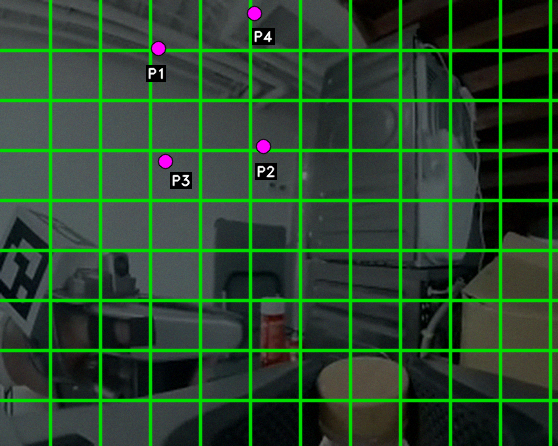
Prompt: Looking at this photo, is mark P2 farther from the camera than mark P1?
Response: Yes.

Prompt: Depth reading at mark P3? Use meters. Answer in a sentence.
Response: I'd say 2.19 metres.

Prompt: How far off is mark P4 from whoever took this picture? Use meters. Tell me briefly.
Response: Approximately 1.58 metres.

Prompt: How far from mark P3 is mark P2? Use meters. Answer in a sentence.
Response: It's about 0.89 metres.

